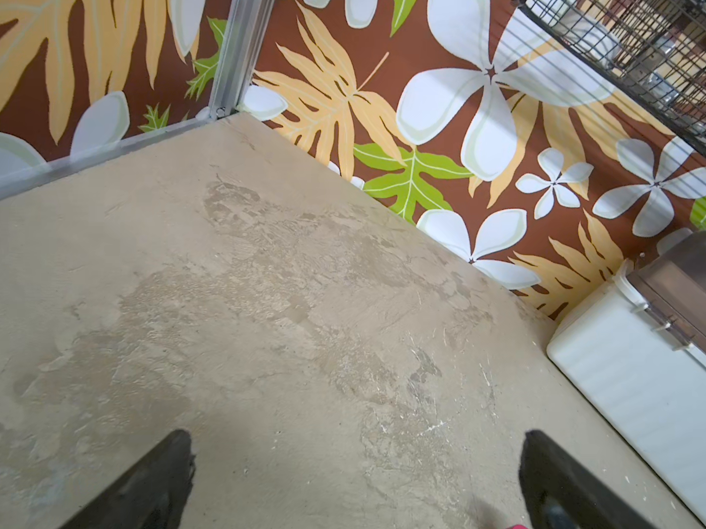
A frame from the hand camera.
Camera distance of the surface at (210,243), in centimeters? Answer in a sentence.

The camera is 30.3 cm from the surface at (210,243).

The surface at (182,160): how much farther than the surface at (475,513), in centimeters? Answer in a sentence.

The surface at (182,160) is 10.3 cm farther back.

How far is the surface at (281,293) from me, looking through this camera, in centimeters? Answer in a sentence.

I'd say 30.5 cm.

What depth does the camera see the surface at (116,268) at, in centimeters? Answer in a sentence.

The surface at (116,268) sits about 24.3 cm away.

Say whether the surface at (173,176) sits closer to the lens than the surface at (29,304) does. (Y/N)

N

